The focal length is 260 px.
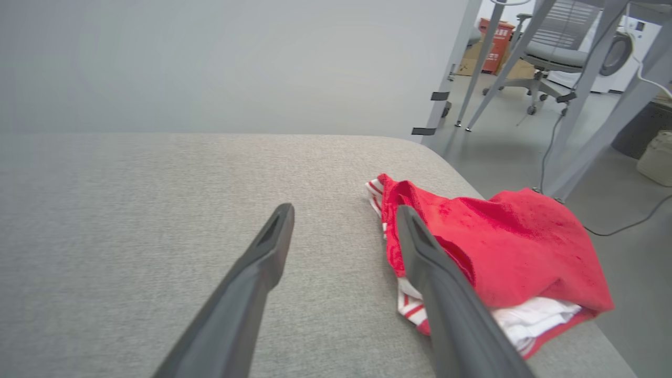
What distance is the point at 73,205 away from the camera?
0.228 metres

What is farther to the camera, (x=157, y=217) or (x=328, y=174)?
(x=328, y=174)

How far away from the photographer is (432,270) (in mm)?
76

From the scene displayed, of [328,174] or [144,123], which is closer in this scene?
[328,174]

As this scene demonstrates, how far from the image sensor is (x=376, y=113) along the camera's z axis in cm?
63.7

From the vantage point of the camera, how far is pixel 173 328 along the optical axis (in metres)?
0.162

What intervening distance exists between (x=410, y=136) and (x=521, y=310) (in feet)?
1.874

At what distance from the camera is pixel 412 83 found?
1.985ft

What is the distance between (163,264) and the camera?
0.639 ft

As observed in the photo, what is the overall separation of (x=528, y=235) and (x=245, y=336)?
25.2 cm

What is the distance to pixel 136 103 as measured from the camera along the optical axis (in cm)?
54.0

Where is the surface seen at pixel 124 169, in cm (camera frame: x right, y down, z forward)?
(-23.4, -1.9, 28.0)

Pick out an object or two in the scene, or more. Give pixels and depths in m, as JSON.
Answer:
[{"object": "crumpled red jersey T-shirt", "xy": [504, 247], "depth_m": 0.197}]

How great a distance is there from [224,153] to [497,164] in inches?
61.27

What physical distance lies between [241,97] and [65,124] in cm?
39.7

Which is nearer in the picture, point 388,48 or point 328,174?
point 328,174

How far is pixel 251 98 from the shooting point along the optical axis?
0.571 metres

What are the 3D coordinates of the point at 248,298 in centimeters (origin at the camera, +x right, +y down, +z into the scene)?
(-2.3, 3.0, 6.9)
